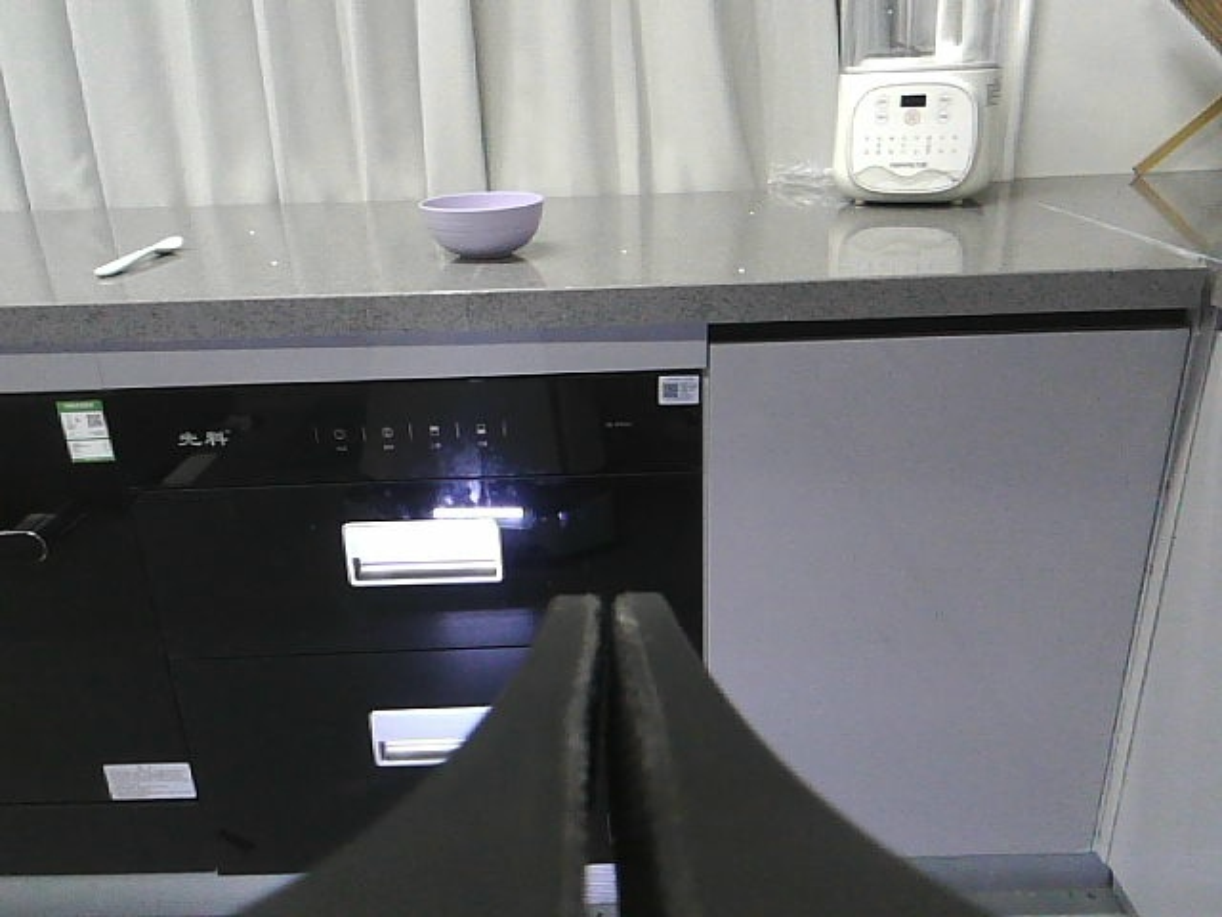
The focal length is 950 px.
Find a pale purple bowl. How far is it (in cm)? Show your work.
Pixel: (482, 224)
Edge pixels: (426, 224), (537, 224)
Span in pixels = 537 − 426 = 111 px
Actual span ≈ 11.5 cm
Depth = focal length × actual span / span in pixels = 950 × 11.5 / 111 = 98.4 cm
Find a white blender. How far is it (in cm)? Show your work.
Pixel: (919, 115)
Edge pixels: (839, 101), (1001, 101)
Span in pixels = 1001 − 839 = 162 px
Actual span ≈ 19.5 cm
Depth = focal length × actual span / span in pixels = 950 × 19.5 / 162 = 114.4 cm
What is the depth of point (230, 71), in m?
1.428
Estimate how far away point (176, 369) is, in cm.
92.7
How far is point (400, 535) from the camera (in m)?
0.998
